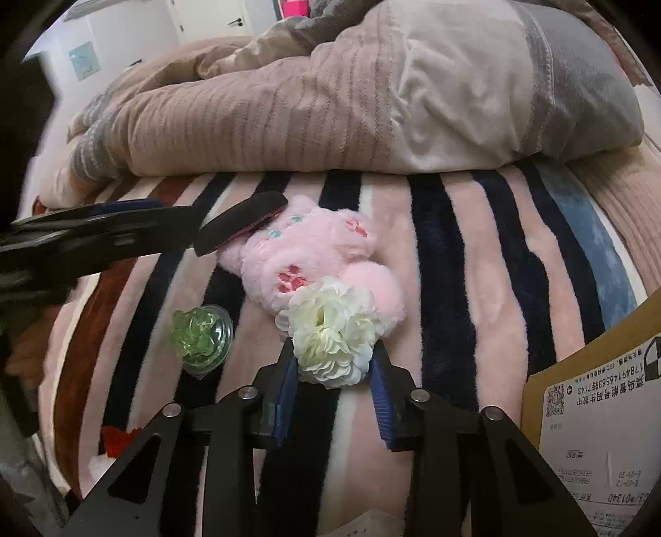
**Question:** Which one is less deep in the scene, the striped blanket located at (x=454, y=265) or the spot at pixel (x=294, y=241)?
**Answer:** The spot at pixel (x=294, y=241), it seems.

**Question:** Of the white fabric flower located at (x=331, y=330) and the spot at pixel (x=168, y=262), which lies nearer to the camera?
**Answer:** The white fabric flower located at (x=331, y=330), by the look of it.

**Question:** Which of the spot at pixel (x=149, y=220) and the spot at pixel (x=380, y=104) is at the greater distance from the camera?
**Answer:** The spot at pixel (x=380, y=104) is further.

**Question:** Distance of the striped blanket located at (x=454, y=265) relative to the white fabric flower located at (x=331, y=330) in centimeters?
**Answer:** My estimate is 9.5 centimeters.

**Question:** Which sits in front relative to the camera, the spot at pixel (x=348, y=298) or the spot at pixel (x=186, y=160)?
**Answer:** The spot at pixel (x=348, y=298), by the look of it.

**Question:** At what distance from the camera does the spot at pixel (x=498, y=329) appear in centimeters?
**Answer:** The depth is 12.0 centimeters.

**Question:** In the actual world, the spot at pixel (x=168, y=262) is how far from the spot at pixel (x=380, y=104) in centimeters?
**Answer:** About 21.3 centimeters, straight-line.

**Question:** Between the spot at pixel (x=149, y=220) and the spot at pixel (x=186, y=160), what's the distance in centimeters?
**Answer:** About 20.8 centimeters apart.

